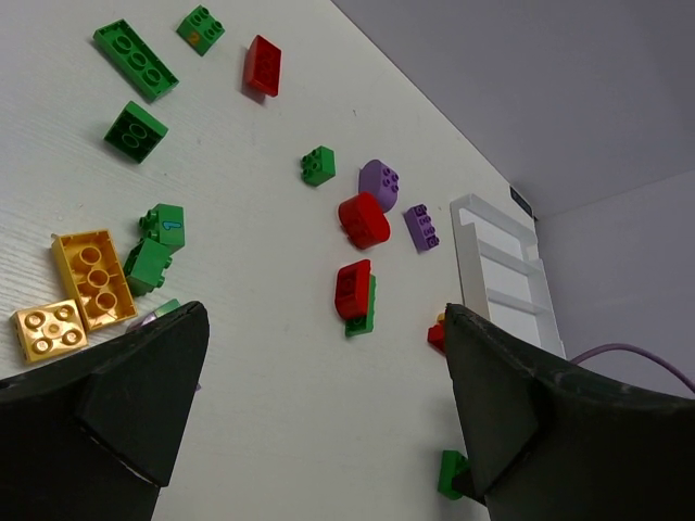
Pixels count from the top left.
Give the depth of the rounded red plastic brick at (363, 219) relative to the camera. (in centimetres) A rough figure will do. 48
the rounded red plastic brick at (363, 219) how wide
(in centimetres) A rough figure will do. 5
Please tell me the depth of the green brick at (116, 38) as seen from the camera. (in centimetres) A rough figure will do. 35
